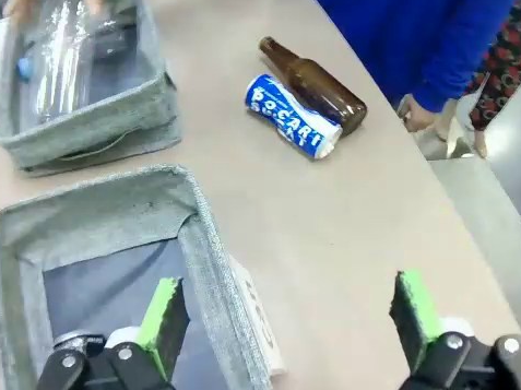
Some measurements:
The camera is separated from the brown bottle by 0.510 meters.
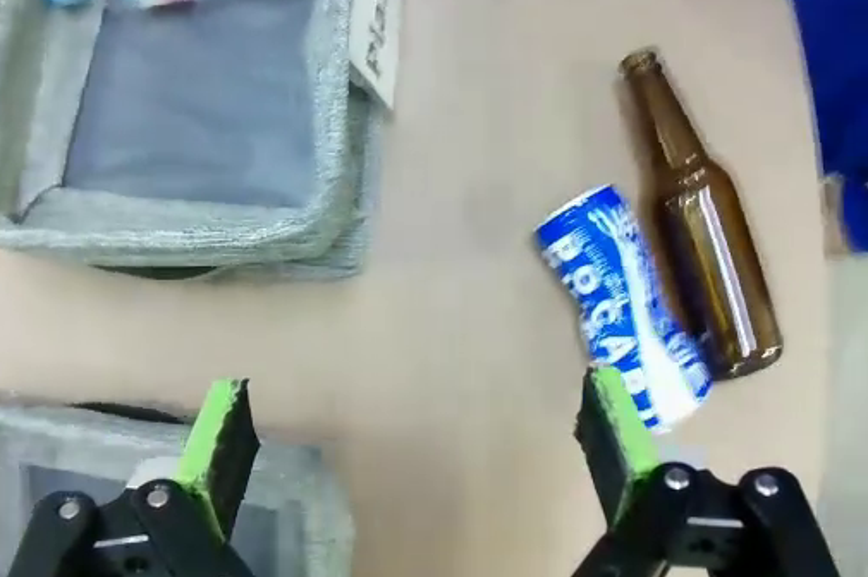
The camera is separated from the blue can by 0.297 meters.
